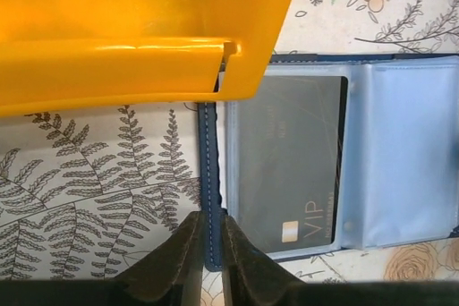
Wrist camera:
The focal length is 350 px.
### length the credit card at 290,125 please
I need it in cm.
8.5 cm.

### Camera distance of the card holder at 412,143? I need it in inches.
7.1 in.

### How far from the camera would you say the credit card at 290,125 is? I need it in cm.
16.2 cm.

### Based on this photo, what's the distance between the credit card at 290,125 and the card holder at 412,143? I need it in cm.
7.0 cm.

